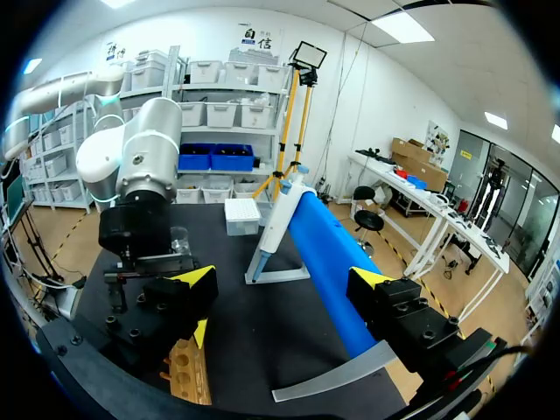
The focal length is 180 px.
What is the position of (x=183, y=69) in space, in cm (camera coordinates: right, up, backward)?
(-111.4, 149.3, -140.8)

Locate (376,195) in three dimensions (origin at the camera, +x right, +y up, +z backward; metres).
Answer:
(1.395, 0.132, -2.532)

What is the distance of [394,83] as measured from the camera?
2214 millimetres

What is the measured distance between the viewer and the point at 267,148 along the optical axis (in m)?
2.292

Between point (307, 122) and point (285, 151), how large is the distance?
1.636 feet

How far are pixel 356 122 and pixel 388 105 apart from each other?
0.797 meters

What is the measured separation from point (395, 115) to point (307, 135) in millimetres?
1767

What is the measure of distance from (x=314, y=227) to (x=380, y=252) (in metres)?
1.929

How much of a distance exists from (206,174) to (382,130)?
2.777m

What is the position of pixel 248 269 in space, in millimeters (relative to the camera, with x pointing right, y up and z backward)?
(-92, -166, -449)

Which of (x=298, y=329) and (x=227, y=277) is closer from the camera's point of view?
(x=298, y=329)

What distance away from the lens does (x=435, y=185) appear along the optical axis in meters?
2.378

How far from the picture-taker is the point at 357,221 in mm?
1630

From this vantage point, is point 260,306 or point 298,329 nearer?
point 298,329

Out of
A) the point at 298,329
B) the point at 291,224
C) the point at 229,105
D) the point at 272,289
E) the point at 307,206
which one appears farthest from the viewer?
the point at 229,105

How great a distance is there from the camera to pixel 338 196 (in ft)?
9.185

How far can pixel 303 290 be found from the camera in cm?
41.0

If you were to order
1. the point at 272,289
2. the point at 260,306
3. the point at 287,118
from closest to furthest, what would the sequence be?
the point at 260,306 < the point at 272,289 < the point at 287,118

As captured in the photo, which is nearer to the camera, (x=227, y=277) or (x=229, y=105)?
(x=227, y=277)

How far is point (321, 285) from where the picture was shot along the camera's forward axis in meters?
0.179

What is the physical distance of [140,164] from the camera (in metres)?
0.174

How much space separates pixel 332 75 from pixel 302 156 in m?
1.241

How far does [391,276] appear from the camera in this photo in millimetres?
1448
